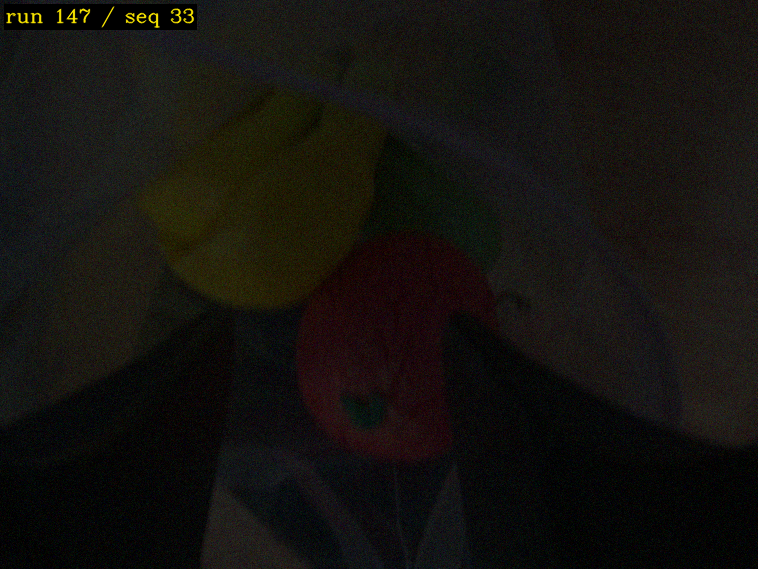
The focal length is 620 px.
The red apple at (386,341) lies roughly 4.7 cm from the fingertips.
